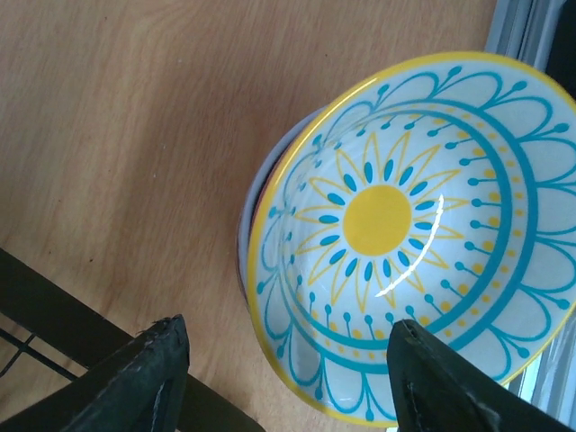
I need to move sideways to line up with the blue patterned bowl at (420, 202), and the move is 5.6 cm to the right.
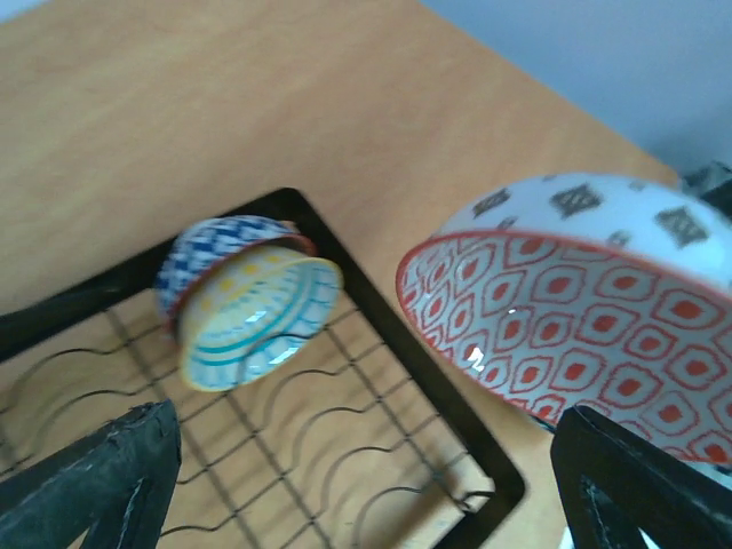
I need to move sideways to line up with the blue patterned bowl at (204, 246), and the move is 9.9 cm to the left.
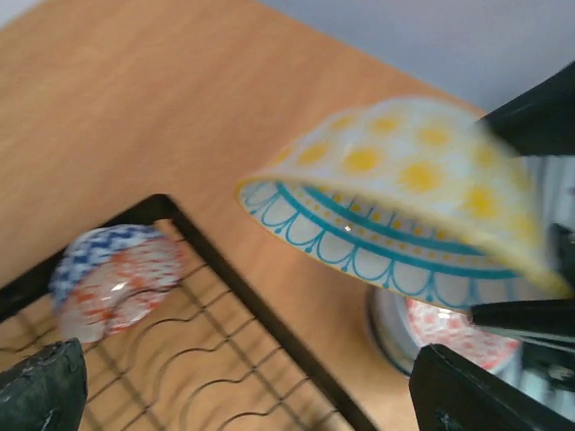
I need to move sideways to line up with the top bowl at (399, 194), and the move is 3.6 cm to the right.
